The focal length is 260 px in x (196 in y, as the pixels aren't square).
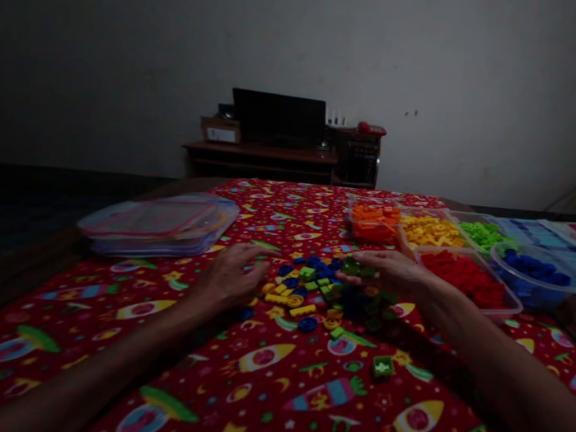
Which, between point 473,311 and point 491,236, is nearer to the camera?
point 473,311

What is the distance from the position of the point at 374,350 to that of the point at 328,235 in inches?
12.28

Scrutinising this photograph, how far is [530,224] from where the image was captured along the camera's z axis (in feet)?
3.738

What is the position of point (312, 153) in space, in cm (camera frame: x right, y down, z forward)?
(17.0, -56.8, 186.2)

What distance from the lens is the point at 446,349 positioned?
0.263 metres

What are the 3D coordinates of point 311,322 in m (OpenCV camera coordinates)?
(0.027, 0.178, 0.332)

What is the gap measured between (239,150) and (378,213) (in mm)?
1453

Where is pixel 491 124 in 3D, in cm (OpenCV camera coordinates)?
(141.3, -89.6, 154.3)

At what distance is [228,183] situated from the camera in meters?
0.869

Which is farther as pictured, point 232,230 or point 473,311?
point 232,230

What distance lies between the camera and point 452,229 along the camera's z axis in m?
0.490

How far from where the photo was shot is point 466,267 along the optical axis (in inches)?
13.55

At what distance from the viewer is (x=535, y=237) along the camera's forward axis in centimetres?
98.6

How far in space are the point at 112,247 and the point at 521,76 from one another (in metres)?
2.270

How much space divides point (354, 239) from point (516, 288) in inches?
12.45

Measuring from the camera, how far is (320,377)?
26.8 cm

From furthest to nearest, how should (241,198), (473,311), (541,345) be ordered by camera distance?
(241,198) → (541,345) → (473,311)

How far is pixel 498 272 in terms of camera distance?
32.7 centimetres

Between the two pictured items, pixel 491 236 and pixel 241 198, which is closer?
pixel 491 236

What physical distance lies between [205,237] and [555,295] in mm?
593

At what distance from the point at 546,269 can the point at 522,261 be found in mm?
44

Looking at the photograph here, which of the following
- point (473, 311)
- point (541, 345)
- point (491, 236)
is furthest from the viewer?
point (491, 236)

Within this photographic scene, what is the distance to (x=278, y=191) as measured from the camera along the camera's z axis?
31.89 inches
